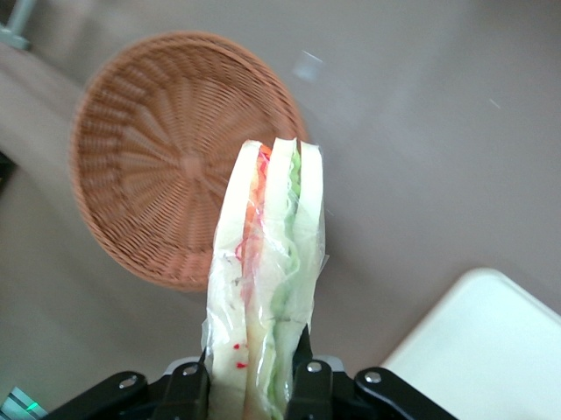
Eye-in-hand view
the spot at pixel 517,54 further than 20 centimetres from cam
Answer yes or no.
yes
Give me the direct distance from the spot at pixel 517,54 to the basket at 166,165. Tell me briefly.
Best guess: 42.9 centimetres.
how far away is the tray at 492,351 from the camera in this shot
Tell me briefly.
About 40.7 centimetres from the camera.
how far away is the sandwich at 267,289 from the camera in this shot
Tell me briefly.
Maybe 12.5 centimetres.
